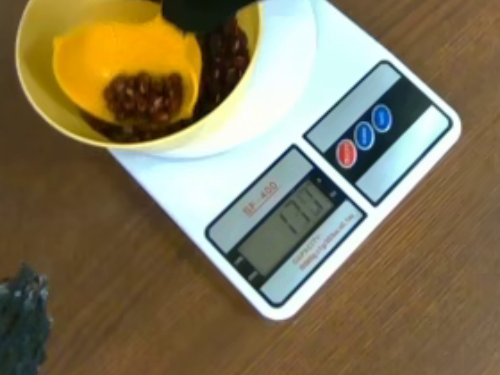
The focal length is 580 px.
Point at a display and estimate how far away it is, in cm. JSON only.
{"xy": [281, 233], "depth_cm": 30.4}
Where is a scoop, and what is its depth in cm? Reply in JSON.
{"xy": [111, 47], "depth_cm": 26.2}
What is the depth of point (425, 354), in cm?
29.7
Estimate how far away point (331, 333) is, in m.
0.302
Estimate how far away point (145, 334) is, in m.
0.303
